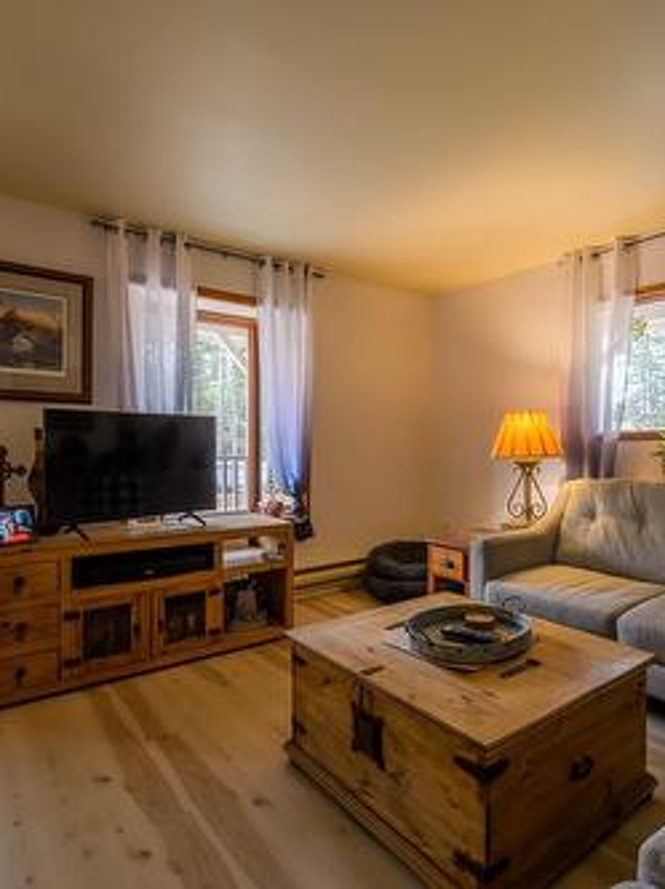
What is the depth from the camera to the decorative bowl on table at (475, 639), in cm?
171.1
